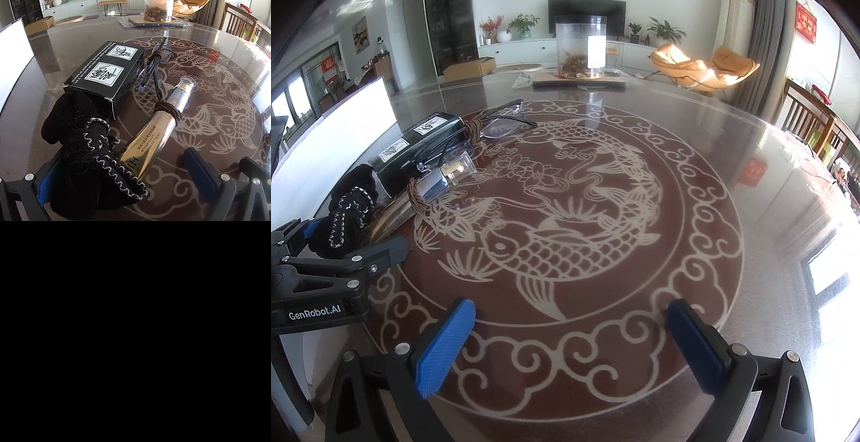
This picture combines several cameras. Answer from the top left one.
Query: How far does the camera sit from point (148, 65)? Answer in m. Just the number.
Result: 0.167
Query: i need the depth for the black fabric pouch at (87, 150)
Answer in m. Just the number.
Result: 0.077
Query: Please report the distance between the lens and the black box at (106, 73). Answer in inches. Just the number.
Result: 4.9
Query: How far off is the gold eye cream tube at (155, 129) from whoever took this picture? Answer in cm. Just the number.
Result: 11.2
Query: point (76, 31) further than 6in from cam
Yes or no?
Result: yes
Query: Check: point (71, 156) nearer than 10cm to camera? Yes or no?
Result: yes
